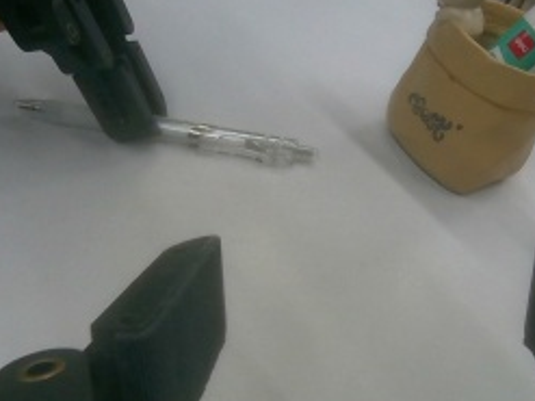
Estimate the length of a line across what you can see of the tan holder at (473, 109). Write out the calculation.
Real span ≈ 7.4 cm
Opposite edges: (410, 65), (534, 138)
Span in pixels = √((534 - 410)² + (138 - 65)²) = 144 px
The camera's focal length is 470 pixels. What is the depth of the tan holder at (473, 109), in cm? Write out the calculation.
Distance from the camera = focal length · real span / span in pixels = 470 · 7.4 / 144 = 24.2 cm
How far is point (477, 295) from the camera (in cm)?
21.8
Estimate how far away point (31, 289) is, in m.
0.174
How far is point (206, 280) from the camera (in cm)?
8.8
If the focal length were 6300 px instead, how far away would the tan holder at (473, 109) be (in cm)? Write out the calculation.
Distance from the camera = focal length · real span / span in pixels = 6300 · 7.4 / 144 = 323.8 cm
